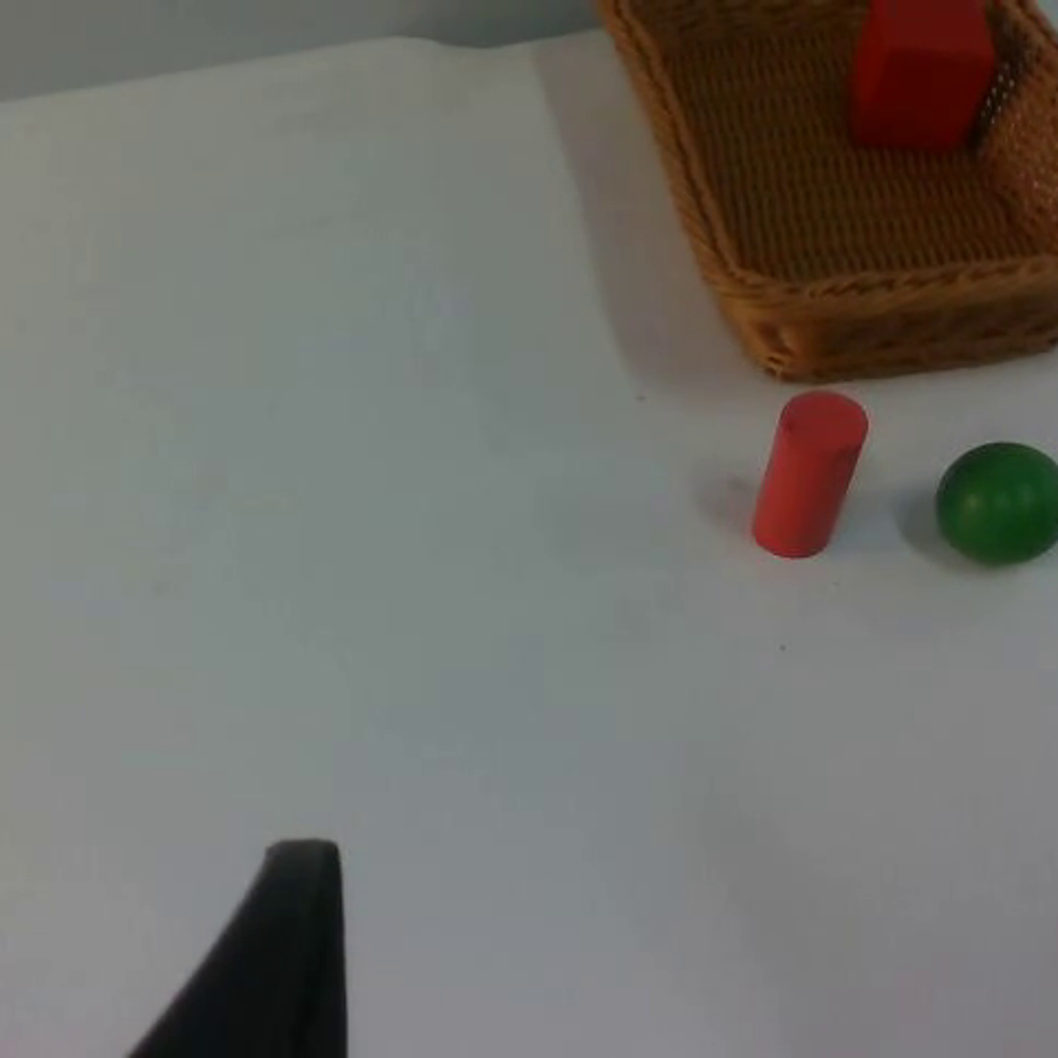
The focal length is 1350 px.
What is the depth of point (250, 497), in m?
0.539
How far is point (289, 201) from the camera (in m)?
0.662
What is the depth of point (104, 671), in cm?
48.8
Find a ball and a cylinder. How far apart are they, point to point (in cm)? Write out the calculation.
Ball: at (1001, 499), depth ≈ 48.3 cm
Cylinder: at (807, 472), depth ≈ 47.3 cm
Difference in the image plane ≈ 7.2 cm
Depth difference = 48.3 - 47.3 = 1.0 cm
Distance = sqrt(difference in the image plane^2 + depth difference^2) = sqrt(7.2^2 + 1.0^2) = 7.3 cm
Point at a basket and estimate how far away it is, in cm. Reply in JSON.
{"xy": [898, 309], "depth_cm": 53.4}
